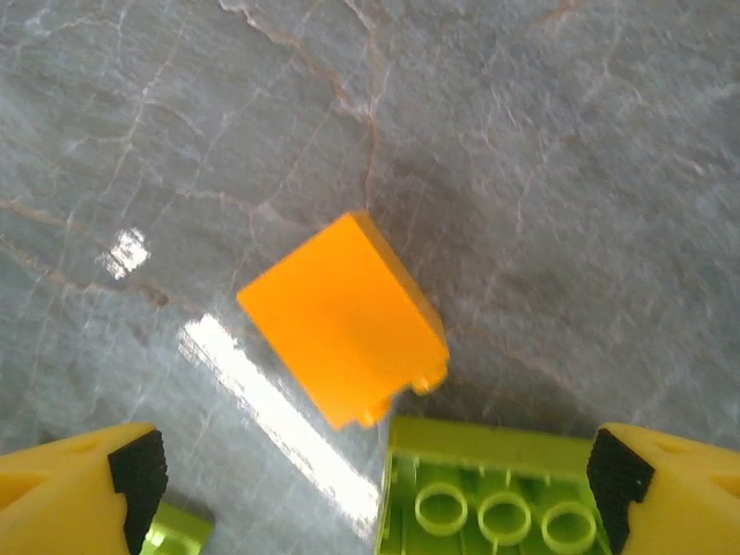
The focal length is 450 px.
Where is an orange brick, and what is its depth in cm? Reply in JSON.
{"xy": [345, 327], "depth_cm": 9.9}
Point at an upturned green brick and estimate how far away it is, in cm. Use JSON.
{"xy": [497, 503], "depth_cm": 11.8}
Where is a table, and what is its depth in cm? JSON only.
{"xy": [555, 139], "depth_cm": 11.9}
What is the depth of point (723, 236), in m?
0.119
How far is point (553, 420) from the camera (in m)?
0.131
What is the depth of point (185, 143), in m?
0.126
